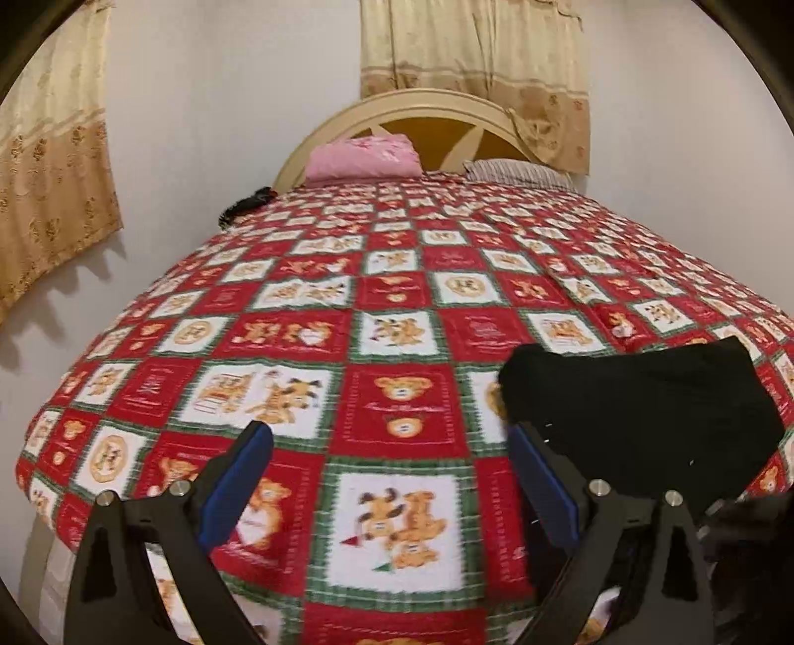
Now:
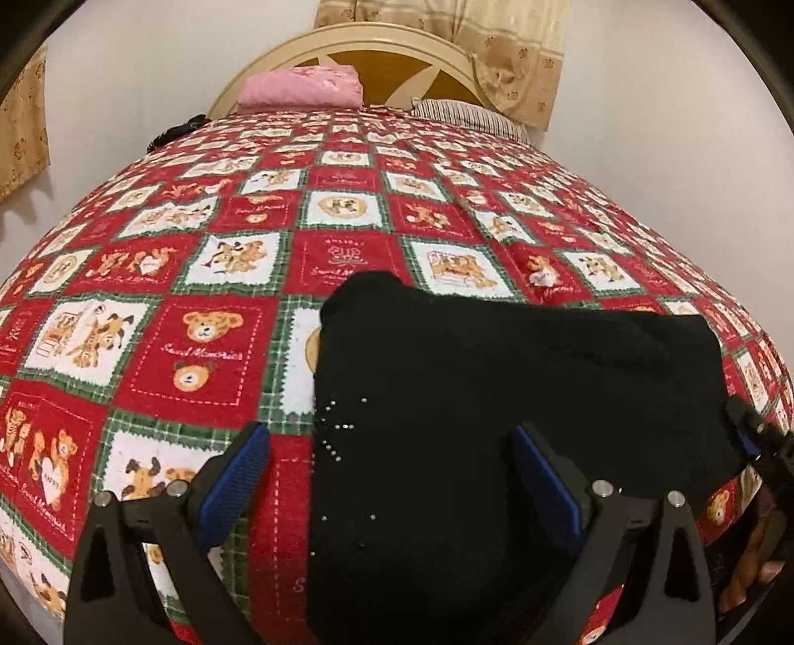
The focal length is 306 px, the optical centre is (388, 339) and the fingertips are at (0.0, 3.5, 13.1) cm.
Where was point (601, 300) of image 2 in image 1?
[666, 340]
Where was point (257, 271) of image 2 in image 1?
[424, 344]
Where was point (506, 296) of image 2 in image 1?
[601, 349]
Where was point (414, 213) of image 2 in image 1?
[519, 287]
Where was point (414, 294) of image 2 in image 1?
[558, 357]
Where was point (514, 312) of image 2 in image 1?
[625, 362]
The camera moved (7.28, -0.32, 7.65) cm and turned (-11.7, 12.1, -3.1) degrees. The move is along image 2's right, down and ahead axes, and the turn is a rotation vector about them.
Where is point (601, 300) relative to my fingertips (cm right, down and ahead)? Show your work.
Match in image 1: (666, 340)
Lens distortion: too large to triangulate
Estimated depth ≈ 22.8 cm
Right of the camera ≈ 19.5 cm
Down from the camera ≈ -3.6 cm
Offset = (right, down, depth) - fingertips = (19.5, -3.6, 22.8) - (0.0, 3.5, 13.1) = (19.5, -7.1, 9.7) cm
Between the fingers? no
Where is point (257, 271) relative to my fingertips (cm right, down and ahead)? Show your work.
Match in image 1: (424, 344)
Lens distortion: too large to triangulate
Estimated depth ≈ 21.1 cm
Right of the camera ≈ -9.8 cm
Down from the camera ≈ -5.2 cm
Offset = (right, down, depth) - fingertips = (-9.8, -5.2, 21.1) - (0.0, 3.5, 13.1) = (-9.8, -8.7, 8.0) cm
Between the fingers? no
